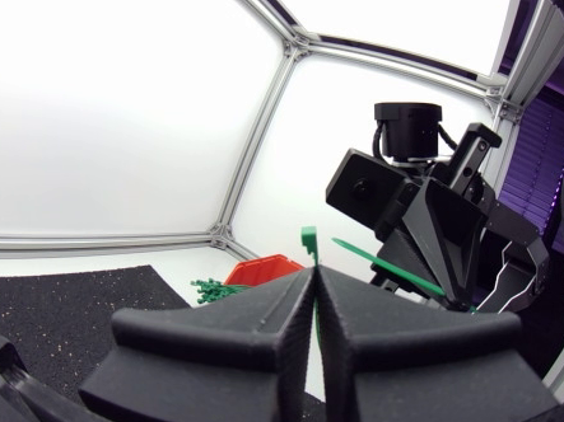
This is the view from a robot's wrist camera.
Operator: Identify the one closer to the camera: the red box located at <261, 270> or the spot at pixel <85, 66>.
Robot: The spot at pixel <85, 66> is closer.
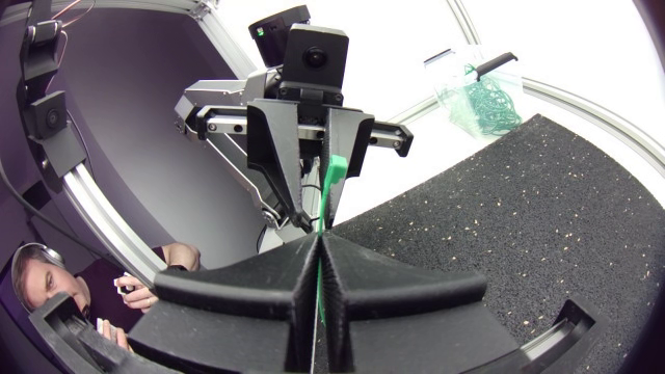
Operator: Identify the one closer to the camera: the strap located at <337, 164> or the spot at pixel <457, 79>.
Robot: The strap located at <337, 164> is closer.
